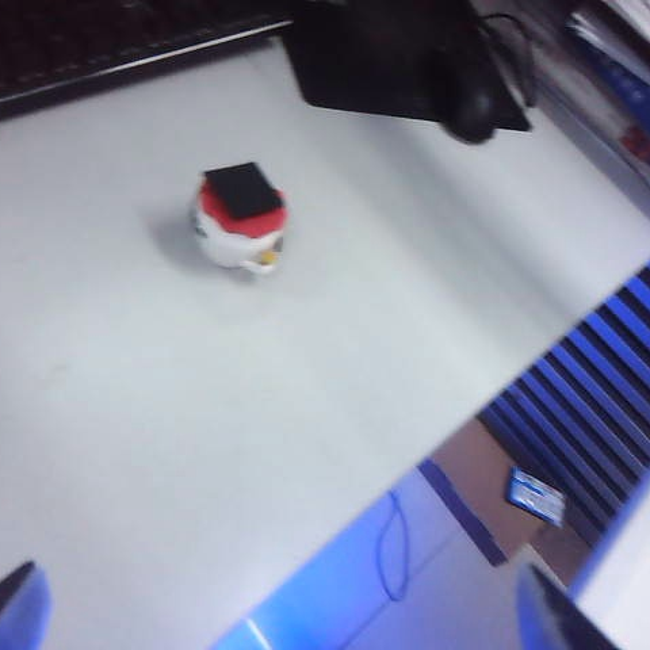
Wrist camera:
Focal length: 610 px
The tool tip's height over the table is 0.200 m.
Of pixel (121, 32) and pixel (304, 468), pixel (304, 468) is lower.
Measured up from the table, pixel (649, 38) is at 0.113 m.
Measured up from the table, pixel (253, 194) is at 0.053 m.
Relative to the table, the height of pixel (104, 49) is 0.032 m.
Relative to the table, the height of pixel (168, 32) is 0.032 m.
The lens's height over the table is 0.296 m.
